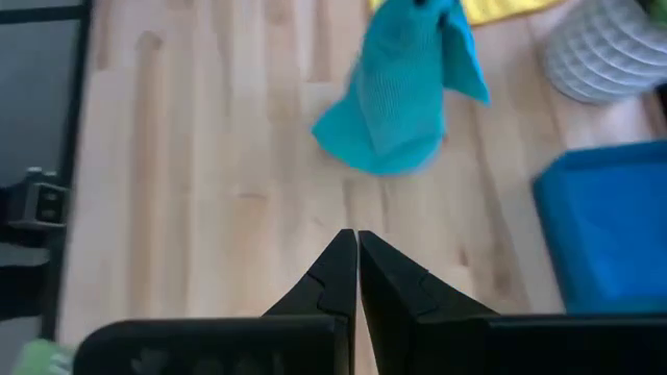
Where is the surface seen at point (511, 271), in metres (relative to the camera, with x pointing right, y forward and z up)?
(0.199, 0.374, -0.094)

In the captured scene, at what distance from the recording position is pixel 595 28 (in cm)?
35.0

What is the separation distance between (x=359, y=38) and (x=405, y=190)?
21.4 centimetres

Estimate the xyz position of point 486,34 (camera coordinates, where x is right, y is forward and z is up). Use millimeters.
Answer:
(206, 450, 204)

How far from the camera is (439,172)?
403 millimetres

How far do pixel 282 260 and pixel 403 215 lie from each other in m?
0.146

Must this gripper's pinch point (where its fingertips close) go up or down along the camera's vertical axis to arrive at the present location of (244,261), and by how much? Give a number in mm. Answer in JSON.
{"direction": "down", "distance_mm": 65}

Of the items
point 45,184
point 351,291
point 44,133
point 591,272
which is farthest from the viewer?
point 44,133

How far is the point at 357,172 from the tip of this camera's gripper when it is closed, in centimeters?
29.6

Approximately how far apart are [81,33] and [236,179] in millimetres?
303

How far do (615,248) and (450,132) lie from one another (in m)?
0.223

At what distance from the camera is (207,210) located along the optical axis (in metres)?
0.393

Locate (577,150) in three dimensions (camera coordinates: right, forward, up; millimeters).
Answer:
(250, 342, 37)

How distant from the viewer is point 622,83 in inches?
14.61

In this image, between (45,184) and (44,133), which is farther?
(44,133)

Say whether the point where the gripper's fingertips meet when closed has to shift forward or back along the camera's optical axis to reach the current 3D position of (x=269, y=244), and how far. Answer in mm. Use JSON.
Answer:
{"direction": "forward", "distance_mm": 274}

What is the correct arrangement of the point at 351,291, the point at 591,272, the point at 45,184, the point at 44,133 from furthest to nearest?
1. the point at 44,133
2. the point at 45,184
3. the point at 591,272
4. the point at 351,291

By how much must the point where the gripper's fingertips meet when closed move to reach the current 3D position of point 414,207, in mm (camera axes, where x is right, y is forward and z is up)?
(84, 283, -5)

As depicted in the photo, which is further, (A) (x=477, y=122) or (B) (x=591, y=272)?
(A) (x=477, y=122)

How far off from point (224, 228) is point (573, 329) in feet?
1.259

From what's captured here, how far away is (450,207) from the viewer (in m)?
0.392

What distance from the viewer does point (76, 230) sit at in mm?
387

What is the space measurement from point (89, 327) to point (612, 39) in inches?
24.54

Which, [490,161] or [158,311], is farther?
[490,161]

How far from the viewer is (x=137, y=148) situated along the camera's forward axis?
412 millimetres

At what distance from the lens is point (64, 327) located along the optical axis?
0.362m

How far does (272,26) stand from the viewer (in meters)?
0.454
